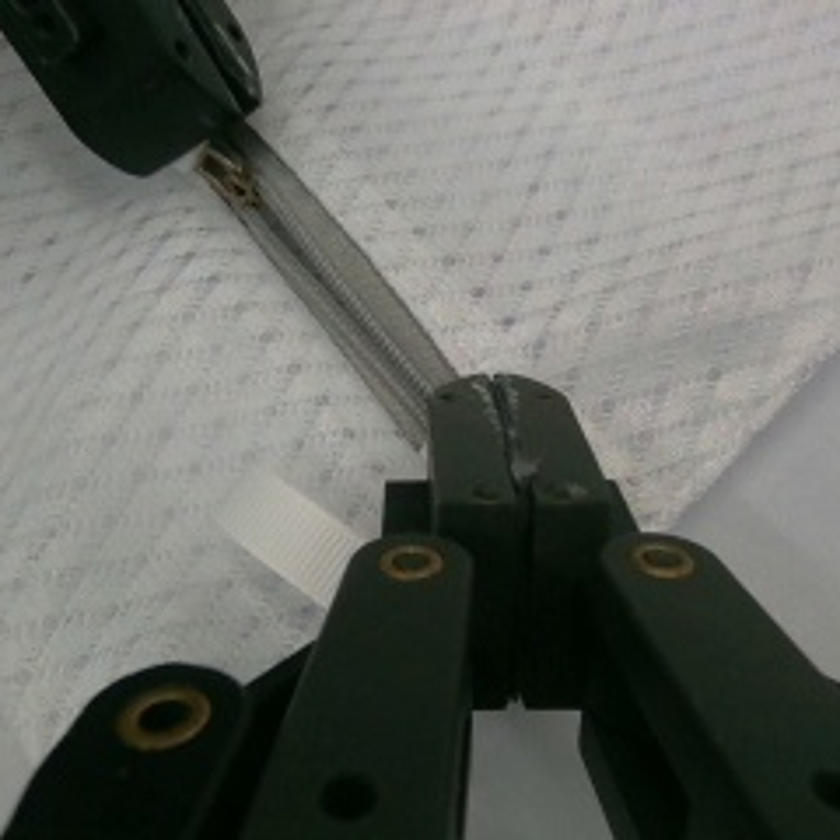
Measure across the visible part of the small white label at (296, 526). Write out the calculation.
Physical size ≈ 1.0 cm
Endpoints: (267, 568), (316, 500)
Size in pixels = √((316 − 267)² + (568 − 500)²) = 84 px
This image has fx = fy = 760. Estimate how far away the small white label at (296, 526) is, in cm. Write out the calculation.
Depth = focal length × physical size ÷ size in pixels = 760 × 1.0 ÷ 84 = 9.0 cm
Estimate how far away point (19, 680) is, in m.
0.11
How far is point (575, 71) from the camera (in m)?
0.14
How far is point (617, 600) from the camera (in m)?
0.07
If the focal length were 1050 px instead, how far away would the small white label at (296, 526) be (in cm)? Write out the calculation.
Depth = focal length × physical size ÷ size in pixels = 1050 × 1.0 ÷ 84 = 12.5 cm
